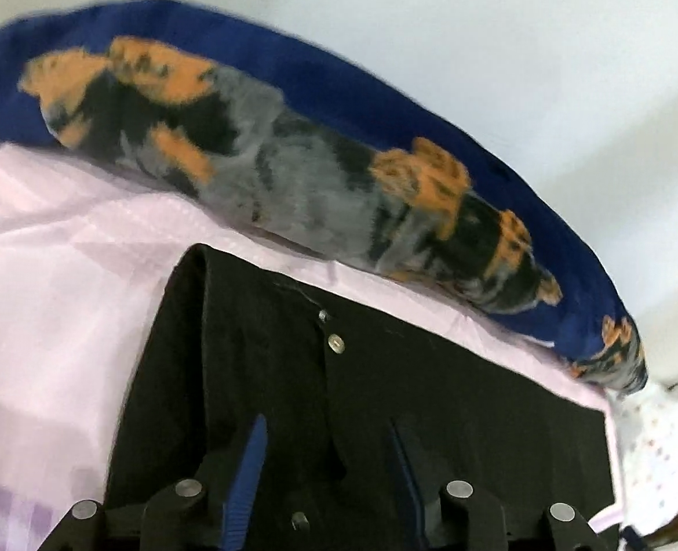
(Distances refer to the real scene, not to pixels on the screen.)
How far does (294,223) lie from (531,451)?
30.9 cm

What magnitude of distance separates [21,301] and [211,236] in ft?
0.383

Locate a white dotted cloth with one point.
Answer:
[662, 439]

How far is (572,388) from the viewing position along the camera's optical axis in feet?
1.519

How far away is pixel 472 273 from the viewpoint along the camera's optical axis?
11.04 inches

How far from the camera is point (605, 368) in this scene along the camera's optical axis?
0.444 meters

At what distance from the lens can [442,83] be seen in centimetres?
30.2

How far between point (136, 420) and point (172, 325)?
4.6 cm

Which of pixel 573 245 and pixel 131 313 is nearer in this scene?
pixel 131 313

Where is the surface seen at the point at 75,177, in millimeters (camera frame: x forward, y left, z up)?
(161, 151, 63)

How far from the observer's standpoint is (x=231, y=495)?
0.066m

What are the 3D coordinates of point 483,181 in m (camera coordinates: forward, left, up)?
(0.255, -0.111, 0.075)

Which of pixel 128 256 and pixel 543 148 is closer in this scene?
pixel 128 256

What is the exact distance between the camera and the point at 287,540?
125 mm

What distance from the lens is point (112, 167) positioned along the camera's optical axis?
175 mm

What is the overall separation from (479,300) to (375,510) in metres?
0.220

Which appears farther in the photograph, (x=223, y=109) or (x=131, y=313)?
(x=223, y=109)

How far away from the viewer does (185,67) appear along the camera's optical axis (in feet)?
0.533
